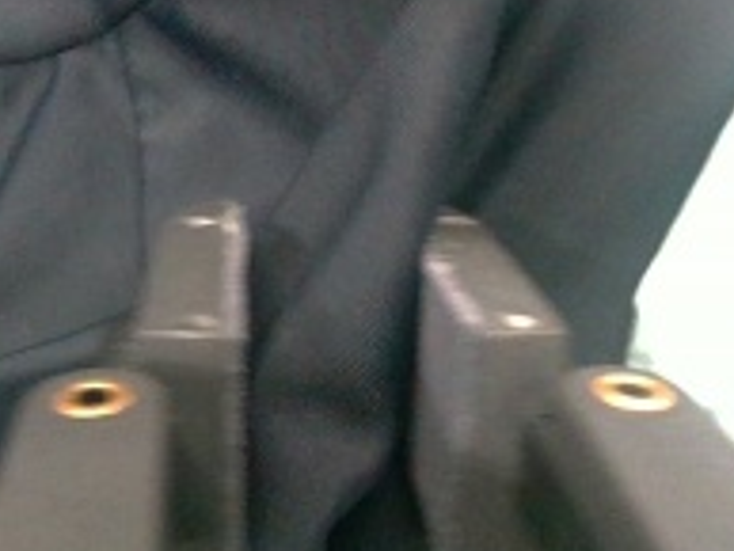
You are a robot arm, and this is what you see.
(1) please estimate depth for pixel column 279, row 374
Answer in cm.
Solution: 10.1 cm.
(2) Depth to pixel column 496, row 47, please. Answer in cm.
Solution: 11.1 cm.
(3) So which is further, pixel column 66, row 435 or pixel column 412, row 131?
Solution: Pixel column 412, row 131.
